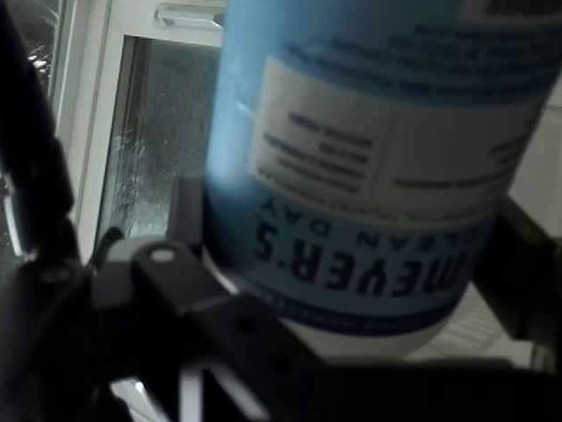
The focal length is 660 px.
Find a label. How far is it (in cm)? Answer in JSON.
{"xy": [370, 77], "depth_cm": 10.0}
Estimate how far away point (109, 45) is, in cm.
57.9
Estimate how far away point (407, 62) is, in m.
0.098
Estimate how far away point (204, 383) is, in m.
0.100
